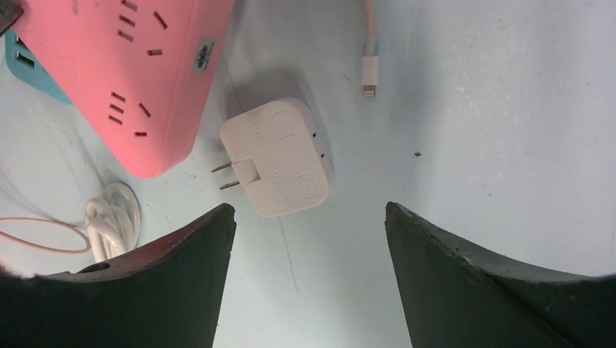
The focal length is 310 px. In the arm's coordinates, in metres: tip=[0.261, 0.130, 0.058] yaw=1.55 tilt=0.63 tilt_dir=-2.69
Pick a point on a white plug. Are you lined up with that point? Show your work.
White plug: at (272, 139)
Going straight down, the gripper lands at: (326, 188)
Gap right in the image: about -0.031 m
Gap up in the image: about 0.027 m
Image right, in the arm's axes = (cos(yaw), sin(yaw)) = (cos(1.55), sin(1.55)) = (0.021, 1.000)
Image up, in the arm's axes = (-sin(yaw), cos(yaw)) = (-1.000, 0.021)
Move = gap right * image right + gap up * image up = -0.031 * (0.021, 1.000) + 0.027 * (-1.000, 0.021) = (-0.028, -0.030) m
Goal = tip + move = (0.261, 0.130) + (-0.028, -0.030) = (0.233, 0.100) m
Distance to move = sqrt((-0.028)^2 + (-0.030)^2) = 0.041 m
Lined up (within 0.02 m)? 0.041 >= 0.02, so no
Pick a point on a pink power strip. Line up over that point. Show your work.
Pink power strip: at (127, 52)
Going straight down, the gripper lands at: (326, 188)
Gap right in the image: about -0.074 m
Gap up in the image: about 0.071 m
Image right, in the arm's axes = (cos(yaw), sin(yaw)) = (cos(1.55), sin(1.55)) = (0.021, 1.000)
Image up, in the arm's axes = (-sin(yaw), cos(yaw)) = (-1.000, 0.021)
Move = gap right * image right + gap up * image up = -0.074 * (0.021, 1.000) + 0.071 * (-1.000, 0.021) = (-0.073, -0.073) m
Goal = tip + move = (0.261, 0.130) + (-0.073, -0.073) = (0.188, 0.057) m
Distance to move = sqrt((-0.073)^2 + (-0.073)^2) = 0.103 m
Already lined up (within 0.02 m)? 0.103 >= 0.02, so no
